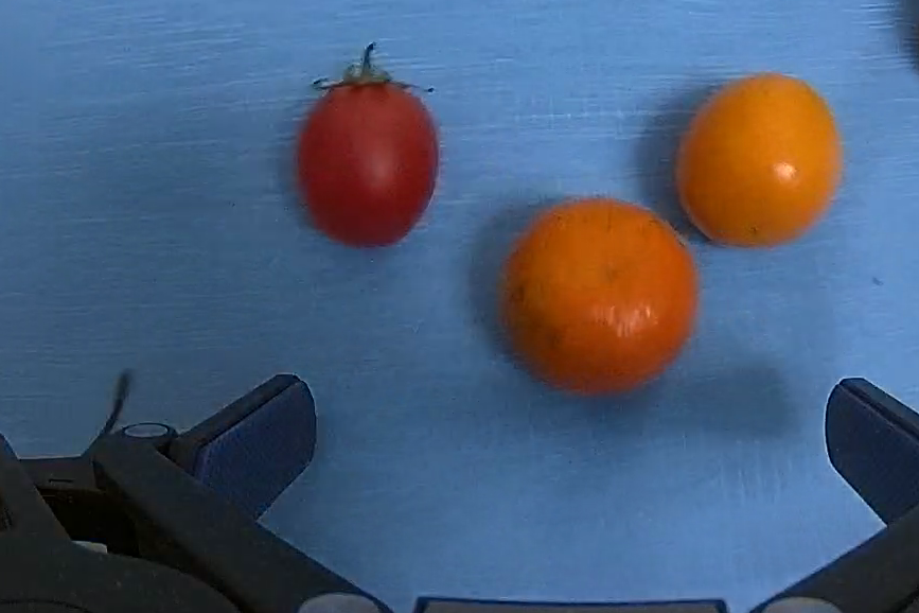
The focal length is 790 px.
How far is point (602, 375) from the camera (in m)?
0.15
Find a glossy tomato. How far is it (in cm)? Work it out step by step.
Location: (371, 139)
Opposite edges: (309, 211), (425, 105)
Size in pixels = √((425 − 309)² + (211 − 105)²) = 157 px
Real size ≈ 3.2 cm
Distance from the camera = focal length × real size ÷ size in pixels = 790 × 3.2 ÷ 157 = 16.1 cm
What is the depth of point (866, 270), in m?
0.18
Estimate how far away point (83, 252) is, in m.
0.16
